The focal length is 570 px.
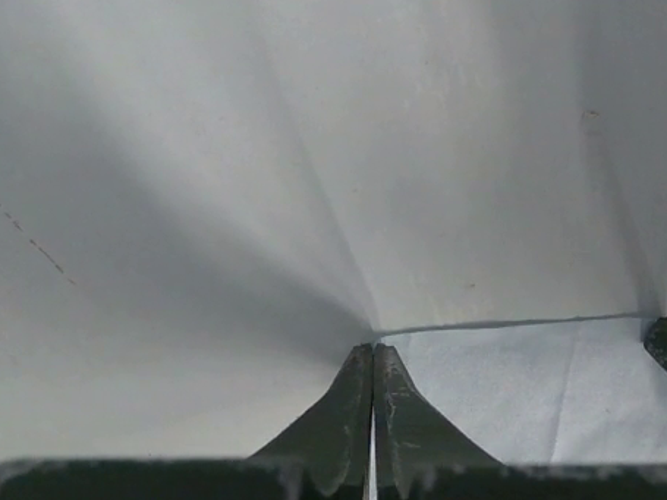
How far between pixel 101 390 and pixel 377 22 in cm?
10.2

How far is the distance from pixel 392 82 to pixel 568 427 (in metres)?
0.124

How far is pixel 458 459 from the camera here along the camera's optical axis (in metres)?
0.075

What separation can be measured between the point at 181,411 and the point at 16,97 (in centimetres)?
7.6

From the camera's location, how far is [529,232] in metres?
0.150

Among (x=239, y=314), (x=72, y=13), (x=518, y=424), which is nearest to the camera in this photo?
(x=72, y=13)

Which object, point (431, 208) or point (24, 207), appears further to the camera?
point (431, 208)

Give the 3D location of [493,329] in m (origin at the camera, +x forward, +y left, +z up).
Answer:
(0.157, -0.045, -0.022)

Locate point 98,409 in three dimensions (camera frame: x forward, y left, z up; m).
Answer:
(0.134, 0.054, -0.037)

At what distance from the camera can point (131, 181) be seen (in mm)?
121

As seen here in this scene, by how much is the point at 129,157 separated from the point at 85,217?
0.050 ft

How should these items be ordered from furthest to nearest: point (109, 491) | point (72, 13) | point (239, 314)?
point (239, 314) > point (72, 13) > point (109, 491)

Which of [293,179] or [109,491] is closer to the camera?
[109,491]

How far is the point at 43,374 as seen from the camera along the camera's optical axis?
0.421 ft

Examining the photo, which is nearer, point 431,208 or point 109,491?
point 109,491

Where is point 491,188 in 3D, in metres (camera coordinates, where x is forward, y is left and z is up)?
(0.143, -0.040, 0.016)

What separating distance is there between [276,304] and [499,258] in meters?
0.060

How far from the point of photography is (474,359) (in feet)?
0.521

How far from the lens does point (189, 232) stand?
0.127 m

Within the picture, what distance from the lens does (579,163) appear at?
14.8 centimetres

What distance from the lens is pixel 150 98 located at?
0.385 feet

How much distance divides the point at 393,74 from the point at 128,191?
0.203 feet

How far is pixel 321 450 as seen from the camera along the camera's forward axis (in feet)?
0.264
